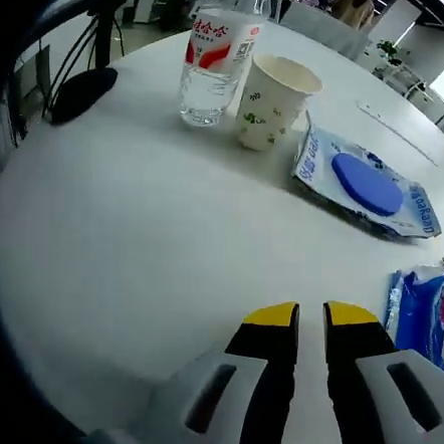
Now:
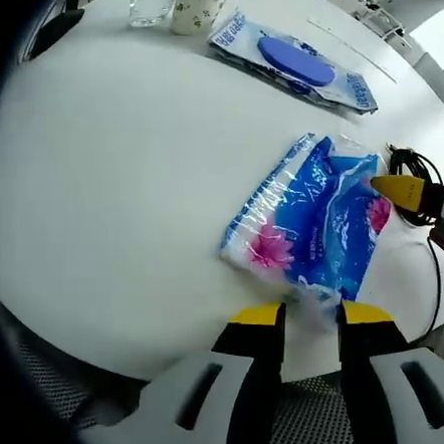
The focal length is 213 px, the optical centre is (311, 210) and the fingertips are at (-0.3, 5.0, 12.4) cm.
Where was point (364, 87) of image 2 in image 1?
[428, 207]
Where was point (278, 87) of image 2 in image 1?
[361, 229]
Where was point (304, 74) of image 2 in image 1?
[381, 206]
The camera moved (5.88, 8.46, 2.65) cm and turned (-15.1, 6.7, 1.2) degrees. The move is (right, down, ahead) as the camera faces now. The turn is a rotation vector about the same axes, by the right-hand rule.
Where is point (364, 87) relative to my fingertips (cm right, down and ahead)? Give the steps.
Match in image 1: (428, 207)
Lens distortion: too large to triangulate
Depth by eye ≈ 24.2 cm
Right of the camera ≈ 6.9 cm
Down from the camera ≈ -16.2 cm
From the fingertips = (right, down, depth) − fingertips = (6.9, -16.2, 24.2) − (-0.3, 5.0, 12.4) = (7.2, -21.2, 11.8) cm
Between the fingers? no
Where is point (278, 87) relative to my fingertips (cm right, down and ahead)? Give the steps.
Match in image 1: (361, 229)
Lens distortion: too large to triangulate
Depth by eye ≈ 18.7 cm
Right of the camera ≈ -3.3 cm
Down from the camera ≈ -12.3 cm
From the fingertips = (right, down, depth) − fingertips = (-3.3, -12.3, 18.7) − (-0.3, 5.0, 12.4) = (-3.0, -17.3, 6.3) cm
Between the fingers? no
